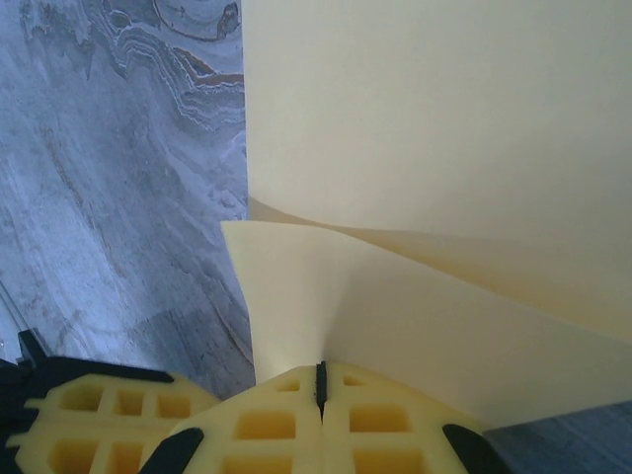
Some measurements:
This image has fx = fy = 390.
Q: Give me the depth of the spot at (59, 31). Round it. Reply in plain English.
A: The estimated depth of the spot at (59, 31) from the camera is 7 inches.
Q: Which is the far one, the spot at (198, 326) or the sheet at (444, 128)? Reply in plain English.
A: Of the spot at (198, 326) and the sheet at (444, 128), the more distant from the viewpoint is the spot at (198, 326).
Q: In this picture, how far from the camera is the spot at (482, 376)? Round it. Reply in plain English.
A: The spot at (482, 376) appears at a camera distance of 3 inches.
